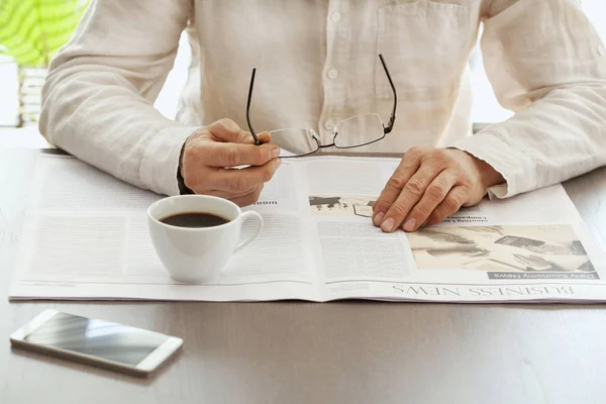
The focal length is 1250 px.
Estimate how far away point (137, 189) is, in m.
1.205
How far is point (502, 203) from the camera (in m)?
1.228
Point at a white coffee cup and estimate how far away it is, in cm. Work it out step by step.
Pixel: (198, 240)
Opposite edges: (153, 242), (262, 227)
Apparent size = √((262 − 153)² + (242 − 227)²) = 110 px
Real size ≈ 9.1 cm
Distance from the camera = focal length × real size / apparent size = 1250 × 9.1 / 110 = 103.4 cm
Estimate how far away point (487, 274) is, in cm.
107.8
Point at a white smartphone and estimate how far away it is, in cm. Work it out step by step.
Pixel: (97, 342)
Opposite edges: (14, 332), (174, 352)
Apparent size = √((174 − 14)² + (352 − 332)²) = 161 px
Real size ≈ 12.3 cm
Distance from the camera = focal length × real size / apparent size = 1250 × 12.3 / 161 = 95.5 cm
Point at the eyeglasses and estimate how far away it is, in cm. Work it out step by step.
Pixel: (339, 133)
Opposite edges: (255, 137), (394, 119)
Apparent size = √((394 − 255)² + (137 − 119)²) = 140 px
Real size ≈ 15.0 cm
Distance from the camera = focal length × real size / apparent size = 1250 × 15.0 / 140 = 133.9 cm
